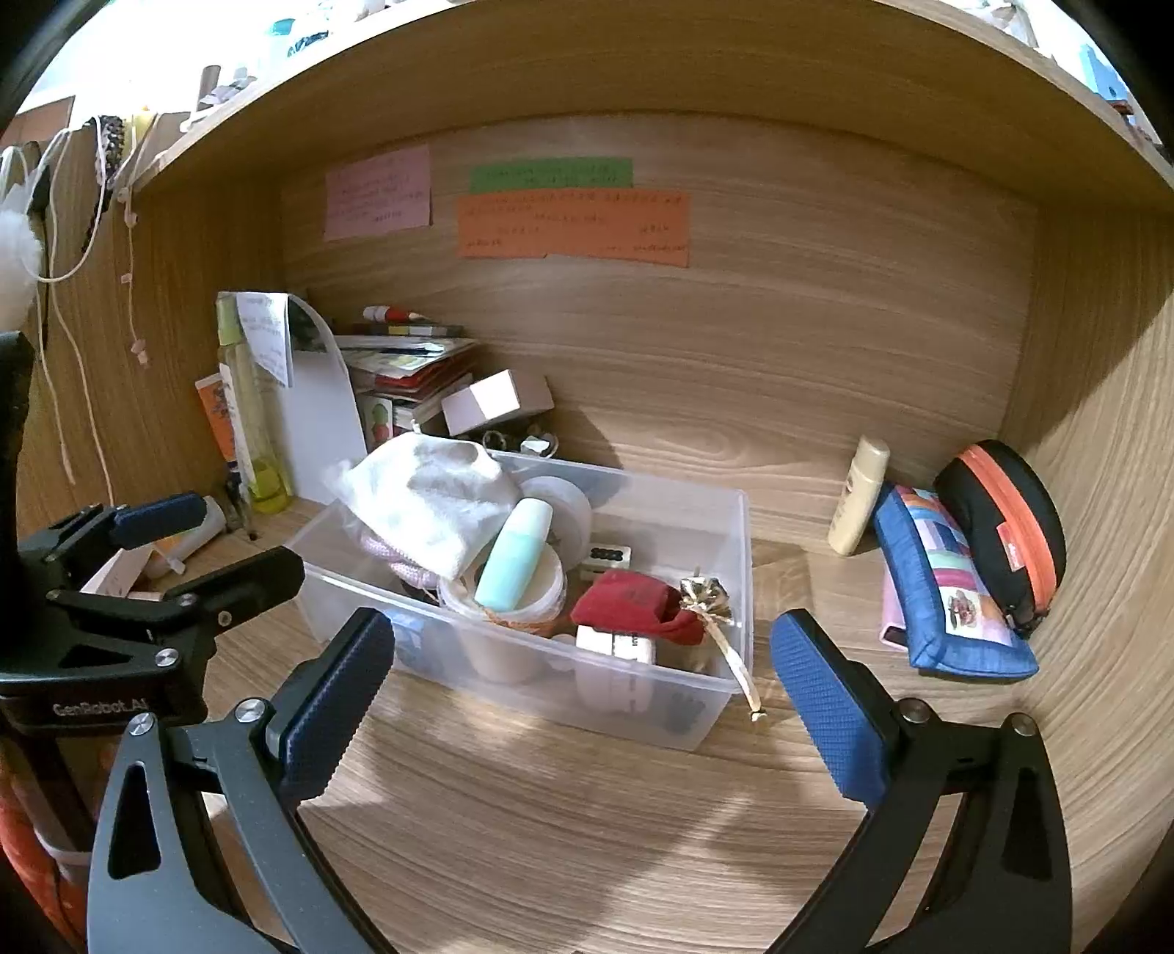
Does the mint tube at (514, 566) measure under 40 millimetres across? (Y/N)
Y.
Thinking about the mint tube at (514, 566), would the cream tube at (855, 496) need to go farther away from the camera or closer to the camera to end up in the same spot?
closer
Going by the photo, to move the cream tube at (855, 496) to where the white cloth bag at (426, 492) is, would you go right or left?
left
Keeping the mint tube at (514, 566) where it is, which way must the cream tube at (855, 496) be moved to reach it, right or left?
left
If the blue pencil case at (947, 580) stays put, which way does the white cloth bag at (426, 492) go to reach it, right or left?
right
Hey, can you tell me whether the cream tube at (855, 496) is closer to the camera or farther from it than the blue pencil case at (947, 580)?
farther
